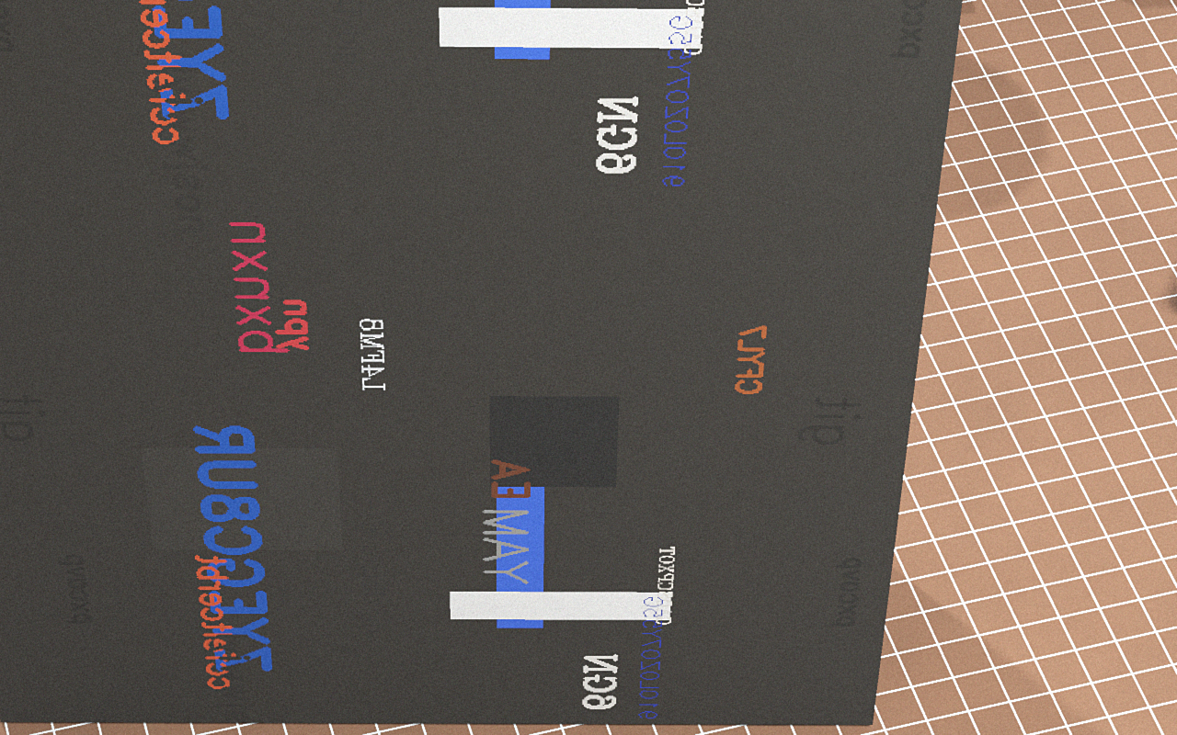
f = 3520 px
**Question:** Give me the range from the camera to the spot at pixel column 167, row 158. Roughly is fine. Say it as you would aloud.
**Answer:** seventy-one centimetres

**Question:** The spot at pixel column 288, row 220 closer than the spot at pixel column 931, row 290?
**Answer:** yes

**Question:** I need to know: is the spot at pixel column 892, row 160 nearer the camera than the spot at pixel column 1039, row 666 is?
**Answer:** yes

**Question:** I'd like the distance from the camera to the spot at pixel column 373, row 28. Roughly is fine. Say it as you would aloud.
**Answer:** sixty-nine centimetres

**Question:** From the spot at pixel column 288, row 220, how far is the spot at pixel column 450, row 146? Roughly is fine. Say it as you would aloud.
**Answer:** four centimetres

